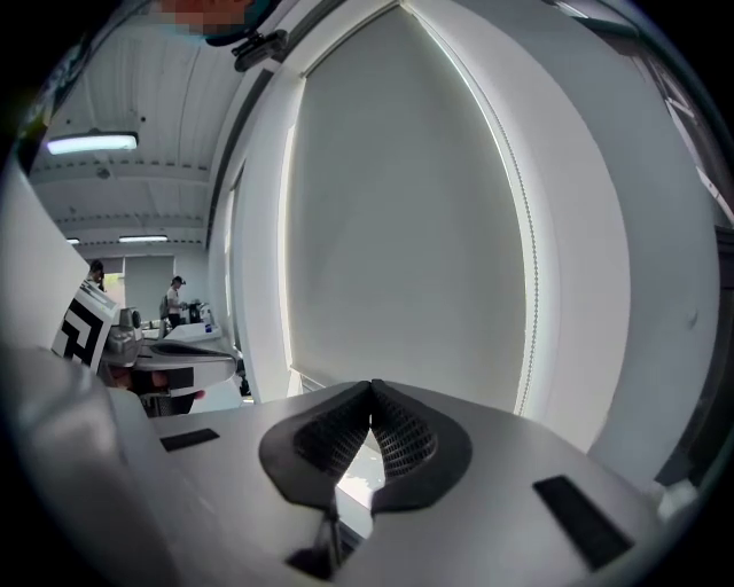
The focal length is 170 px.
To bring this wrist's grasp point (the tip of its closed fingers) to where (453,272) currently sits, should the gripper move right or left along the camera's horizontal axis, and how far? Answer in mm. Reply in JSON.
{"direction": "right", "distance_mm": 158}

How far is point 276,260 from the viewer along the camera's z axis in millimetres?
712

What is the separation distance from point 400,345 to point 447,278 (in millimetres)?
177

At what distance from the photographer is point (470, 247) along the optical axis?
0.27m

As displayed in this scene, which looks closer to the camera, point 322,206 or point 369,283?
point 369,283

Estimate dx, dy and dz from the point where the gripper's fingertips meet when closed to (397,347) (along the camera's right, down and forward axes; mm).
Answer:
(69, 68, 272)

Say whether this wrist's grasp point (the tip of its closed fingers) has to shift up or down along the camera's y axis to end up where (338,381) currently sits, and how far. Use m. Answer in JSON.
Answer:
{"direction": "down", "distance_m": 0.227}

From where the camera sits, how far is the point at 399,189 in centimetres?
35.0

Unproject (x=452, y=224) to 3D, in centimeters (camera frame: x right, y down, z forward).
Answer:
(15.2, -12.9, 28.8)

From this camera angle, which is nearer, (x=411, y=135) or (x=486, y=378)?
(x=486, y=378)

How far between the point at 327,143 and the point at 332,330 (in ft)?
2.19

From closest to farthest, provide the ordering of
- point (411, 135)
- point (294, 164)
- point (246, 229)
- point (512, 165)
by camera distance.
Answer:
point (512, 165) < point (411, 135) < point (246, 229) < point (294, 164)

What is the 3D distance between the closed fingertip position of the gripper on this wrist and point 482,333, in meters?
0.26

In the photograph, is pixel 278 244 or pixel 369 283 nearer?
pixel 369 283

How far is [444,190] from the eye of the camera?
0.29 m

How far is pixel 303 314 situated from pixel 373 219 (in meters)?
0.44

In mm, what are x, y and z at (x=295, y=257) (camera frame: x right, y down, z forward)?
(-297, -148, 654)

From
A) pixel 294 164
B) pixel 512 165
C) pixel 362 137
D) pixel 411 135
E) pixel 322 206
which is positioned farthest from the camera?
pixel 294 164

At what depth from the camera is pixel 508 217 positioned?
8.90 inches

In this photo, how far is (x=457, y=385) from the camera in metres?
0.29

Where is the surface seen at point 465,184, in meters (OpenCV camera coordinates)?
(0.175, -0.203, 0.264)

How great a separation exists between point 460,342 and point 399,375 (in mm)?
163

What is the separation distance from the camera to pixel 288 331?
28.76 inches

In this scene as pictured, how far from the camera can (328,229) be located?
51.2 centimetres

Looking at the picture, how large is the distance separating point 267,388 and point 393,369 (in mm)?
622

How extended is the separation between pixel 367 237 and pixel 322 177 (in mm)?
331

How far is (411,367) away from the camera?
357 mm
